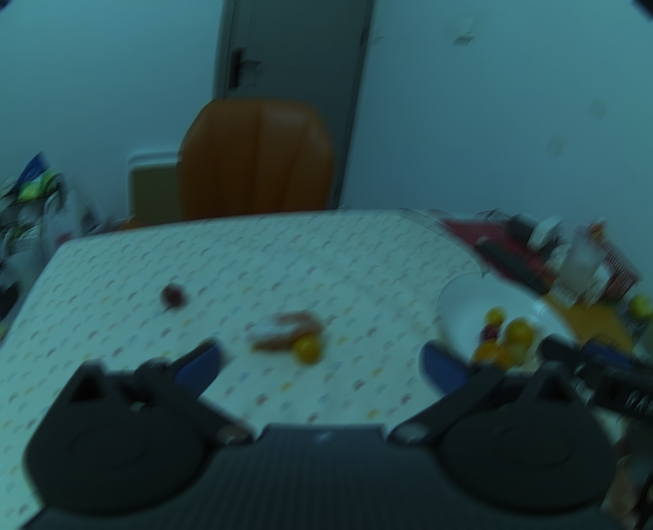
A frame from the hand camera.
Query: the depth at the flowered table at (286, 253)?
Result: 41.8 centimetres.
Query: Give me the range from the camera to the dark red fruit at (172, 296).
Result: 29.8 centimetres.
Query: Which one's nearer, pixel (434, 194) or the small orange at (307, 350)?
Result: The small orange at (307, 350).
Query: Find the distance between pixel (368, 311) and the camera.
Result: 34.6 centimetres.
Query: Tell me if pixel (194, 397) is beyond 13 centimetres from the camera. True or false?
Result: False.
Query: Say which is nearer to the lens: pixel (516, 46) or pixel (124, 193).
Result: Pixel (516, 46).
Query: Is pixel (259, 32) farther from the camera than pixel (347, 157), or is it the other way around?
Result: Pixel (347, 157).
